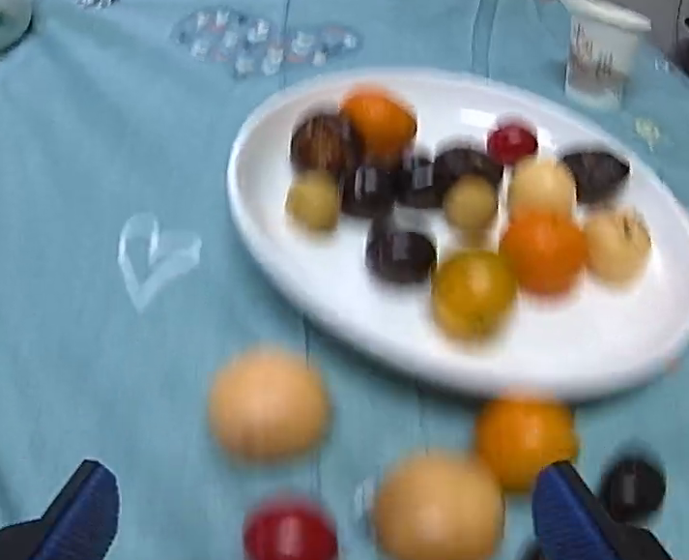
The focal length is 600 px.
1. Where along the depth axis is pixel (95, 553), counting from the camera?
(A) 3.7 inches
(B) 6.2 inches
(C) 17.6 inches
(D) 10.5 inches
(A)
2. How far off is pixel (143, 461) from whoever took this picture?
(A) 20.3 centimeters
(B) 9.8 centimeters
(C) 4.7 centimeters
(A)
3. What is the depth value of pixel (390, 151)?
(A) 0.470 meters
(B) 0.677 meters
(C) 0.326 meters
(C)
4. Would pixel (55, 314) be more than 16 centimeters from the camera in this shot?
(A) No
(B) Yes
(B)
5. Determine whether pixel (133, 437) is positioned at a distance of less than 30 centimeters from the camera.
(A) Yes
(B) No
(A)
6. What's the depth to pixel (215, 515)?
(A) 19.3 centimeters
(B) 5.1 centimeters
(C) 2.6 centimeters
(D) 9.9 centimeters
(A)
